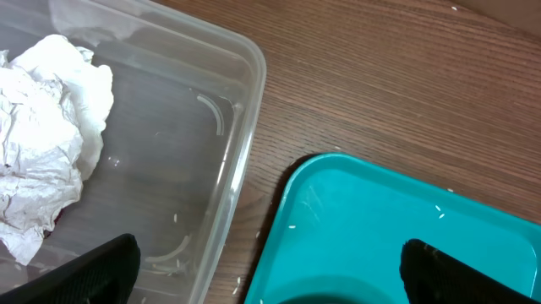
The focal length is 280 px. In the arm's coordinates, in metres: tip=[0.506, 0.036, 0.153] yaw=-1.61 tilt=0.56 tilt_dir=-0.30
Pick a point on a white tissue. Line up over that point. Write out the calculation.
White tissue: at (55, 88)
Where the gripper would land: (242, 204)
Offset right in the picture ≈ -0.131 m
Offset up in the picture ≈ 0.084 m
Picture right, in the arm's axes = (cos(yaw), sin(yaw)) = (cos(-1.61), sin(-1.61)) = (-0.039, -0.999)
Picture up, in the arm's axes = (-sin(yaw), cos(yaw)) = (0.999, -0.039)
Move = offset right · picture right + offset up · picture up = -0.131 · (-0.039, -0.999) + 0.084 · (0.999, -0.039) = (0.089, 0.128) m
Goal = tip + move = (0.506, 0.036) + (0.089, 0.128) = (0.595, 0.164) m
Length of the move = √(0.089² + 0.128²) = 0.156 m
Lined up to begin with (within 0.02 m)? 0.156 ≥ 0.02, so no
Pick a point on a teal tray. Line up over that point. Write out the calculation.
Teal tray: at (356, 208)
Where the gripper would land: (242, 204)
Offset right in the picture ≈ 0.107 m
Offset up in the picture ≈ -0.004 m
Picture right, in the arm's axes = (cos(yaw), sin(yaw)) = (cos(-1.61), sin(-1.61)) = (-0.039, -0.999)
Picture up, in the arm's axes = (-sin(yaw), cos(yaw)) = (0.999, -0.039)
Move = offset right · picture right + offset up · picture up = 0.107 · (-0.039, -0.999) + (-0.004) · (0.999, -0.039) = (-0.008, -0.107) m
Goal = tip + move = (0.506, 0.036) + (-0.008, -0.107) = (0.498, -0.071) m
Length of the move = √((-0.008)² + (-0.107)²) = 0.107 m
Lined up to begin with (within 0.02 m)? 0.107 ≥ 0.02, so no
